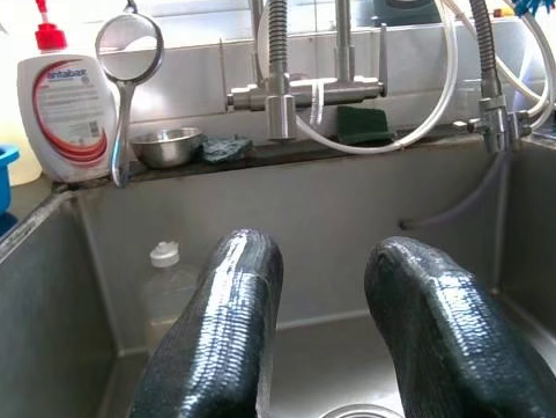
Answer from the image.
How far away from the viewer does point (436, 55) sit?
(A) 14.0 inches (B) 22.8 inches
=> (B)
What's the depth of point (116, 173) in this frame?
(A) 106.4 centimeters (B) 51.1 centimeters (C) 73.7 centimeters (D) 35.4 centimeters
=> (B)
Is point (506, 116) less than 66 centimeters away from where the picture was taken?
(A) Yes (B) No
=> (A)
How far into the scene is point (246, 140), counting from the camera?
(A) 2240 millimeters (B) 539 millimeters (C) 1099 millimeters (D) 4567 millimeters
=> (B)
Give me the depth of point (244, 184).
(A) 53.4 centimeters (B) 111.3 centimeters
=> (A)
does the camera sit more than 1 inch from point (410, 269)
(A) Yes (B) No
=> (A)
